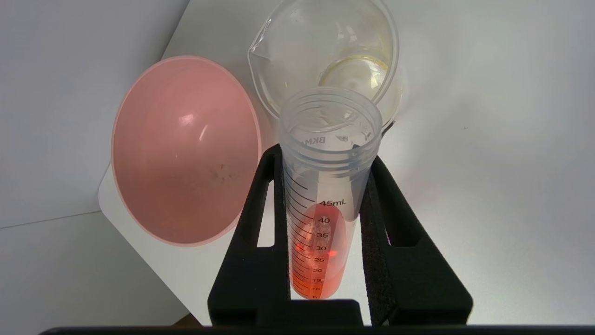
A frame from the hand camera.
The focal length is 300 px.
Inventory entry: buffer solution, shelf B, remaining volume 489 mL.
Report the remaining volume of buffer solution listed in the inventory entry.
The remaining volume of buffer solution is 489 mL.

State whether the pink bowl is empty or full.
Empty

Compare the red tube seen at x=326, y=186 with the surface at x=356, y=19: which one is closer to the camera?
The red tube seen at x=326, y=186.

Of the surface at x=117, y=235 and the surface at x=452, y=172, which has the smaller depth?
The surface at x=452, y=172.

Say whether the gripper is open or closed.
The gripper is closed around a clear graduated tube.

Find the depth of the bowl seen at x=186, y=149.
11.9 in.

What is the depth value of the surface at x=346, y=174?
3.8 in.

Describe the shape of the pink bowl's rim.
Rounded oval

